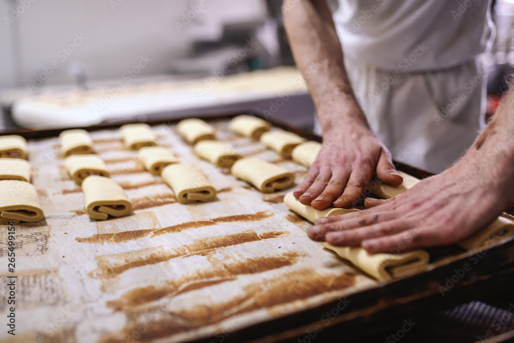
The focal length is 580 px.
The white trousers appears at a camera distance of 1.4 m.
